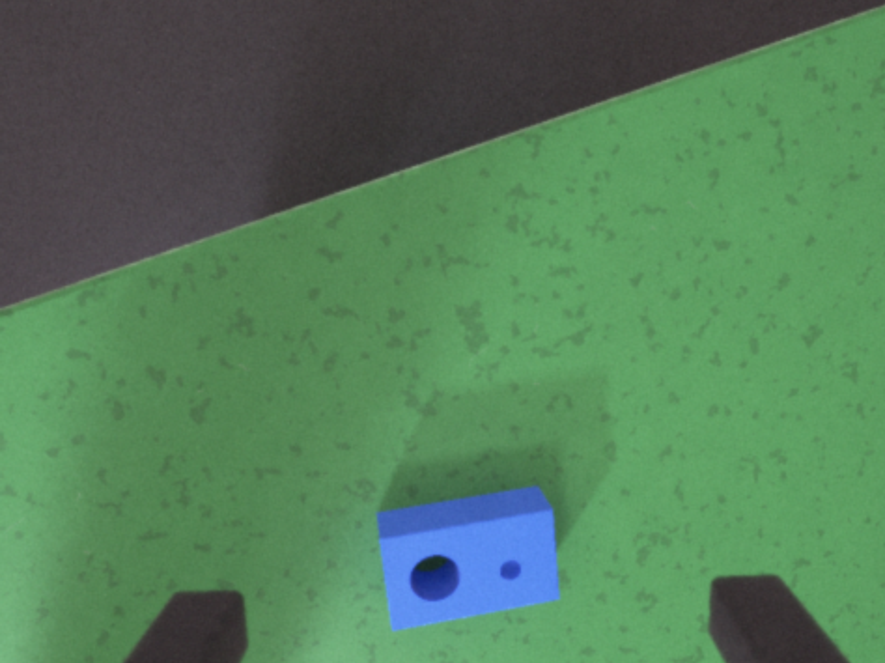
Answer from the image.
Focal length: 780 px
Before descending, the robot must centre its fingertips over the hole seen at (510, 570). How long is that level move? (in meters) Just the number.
0.10
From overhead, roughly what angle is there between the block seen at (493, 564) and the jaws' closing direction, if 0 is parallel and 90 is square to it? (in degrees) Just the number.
4
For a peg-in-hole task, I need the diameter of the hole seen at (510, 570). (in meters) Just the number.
0.01
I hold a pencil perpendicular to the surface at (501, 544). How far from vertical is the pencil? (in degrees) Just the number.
0
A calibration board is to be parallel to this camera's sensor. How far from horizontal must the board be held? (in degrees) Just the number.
14
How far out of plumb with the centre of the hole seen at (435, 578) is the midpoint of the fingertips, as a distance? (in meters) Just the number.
0.09
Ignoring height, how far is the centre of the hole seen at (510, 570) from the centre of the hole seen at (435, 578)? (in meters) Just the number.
0.03
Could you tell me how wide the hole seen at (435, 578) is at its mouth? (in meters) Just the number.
0.02
